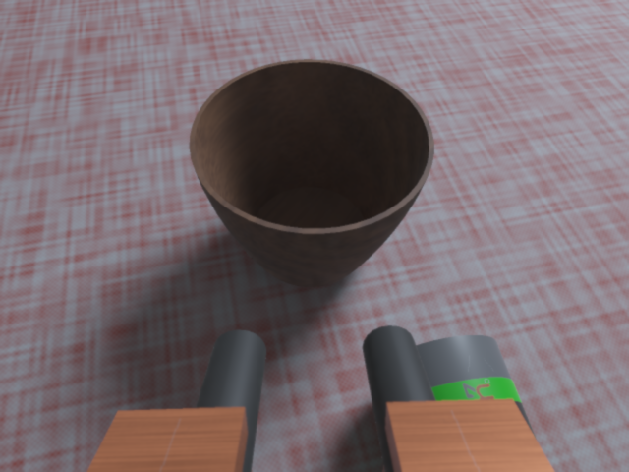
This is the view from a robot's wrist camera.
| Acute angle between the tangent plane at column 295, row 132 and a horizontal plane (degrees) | 76 deg |
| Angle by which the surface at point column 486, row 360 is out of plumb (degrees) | 66 deg |
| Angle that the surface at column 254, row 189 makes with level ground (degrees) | 73 deg |
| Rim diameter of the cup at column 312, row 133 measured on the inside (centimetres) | 9.2 cm |
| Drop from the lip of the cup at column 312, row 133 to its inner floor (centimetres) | 6.9 cm |
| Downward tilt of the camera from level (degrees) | 56 deg |
